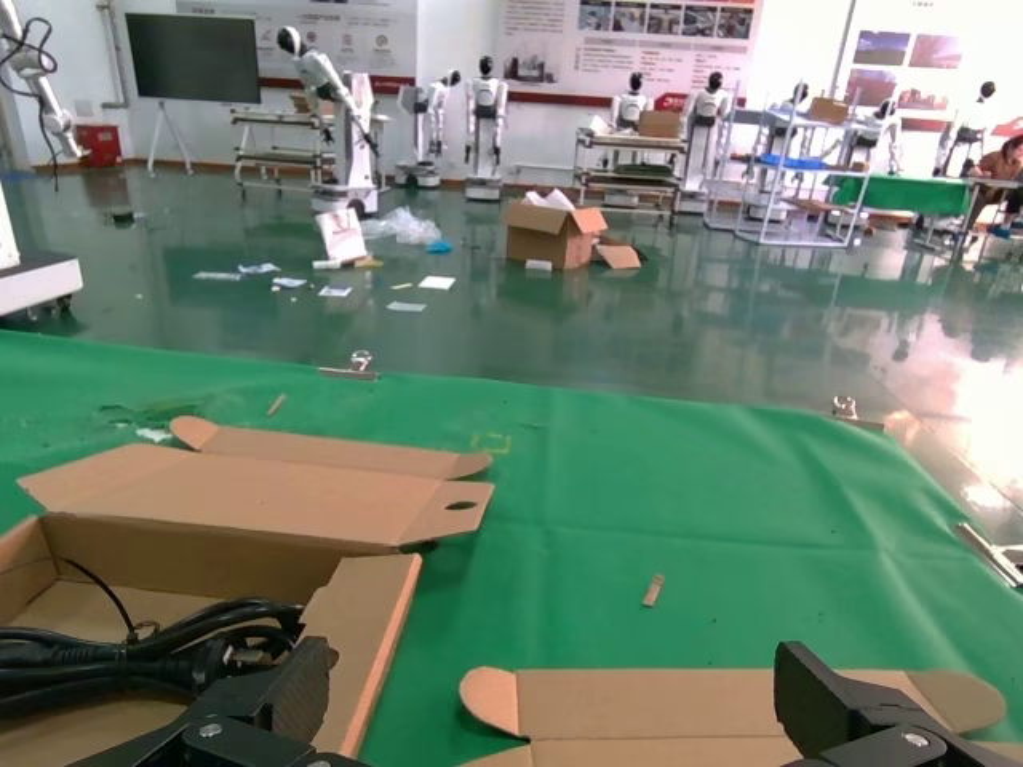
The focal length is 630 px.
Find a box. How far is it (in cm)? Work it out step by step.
Location: (552, 235)
Opposite edges: (509, 232), (591, 240)
Size in pixels = √((591 - 509)² + (240 - 232)²) = 82 px
Actual size ≈ 55.1 cm
Distance = focal length · actual size / size in pixels = 630 · 55.1 / 82 = 423.3 cm
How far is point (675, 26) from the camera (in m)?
5.243
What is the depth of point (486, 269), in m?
3.999
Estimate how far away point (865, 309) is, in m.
3.719
